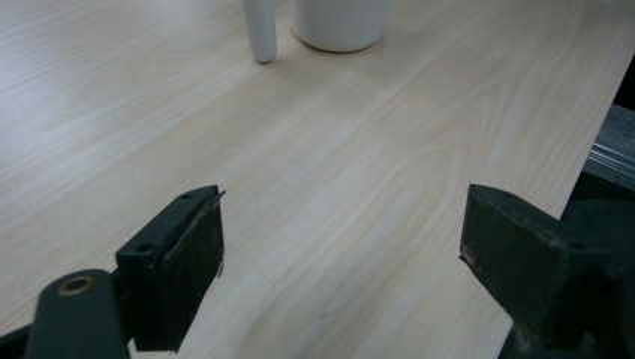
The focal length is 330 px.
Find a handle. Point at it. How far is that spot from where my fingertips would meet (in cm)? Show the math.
Where the fingertips would meet: pixel (345, 201), depth ≈ 11.4 cm
Handle: pixel (262, 48), depth ≈ 21.4 cm
Forward = object depth - fingertip depth = 21.4 - 11.4 = 10.0 cm
Right of the fingertips ≈ -4.6 cm
Down from the fingertips ≈ -9.4 cm
Straight-line distance = √(forward² + right² + down²) = √(10.0² + (-4.6)² + (-9.4)²) = 14.5 cm
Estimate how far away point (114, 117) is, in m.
0.188
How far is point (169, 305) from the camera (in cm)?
6.8
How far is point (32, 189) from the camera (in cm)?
15.8
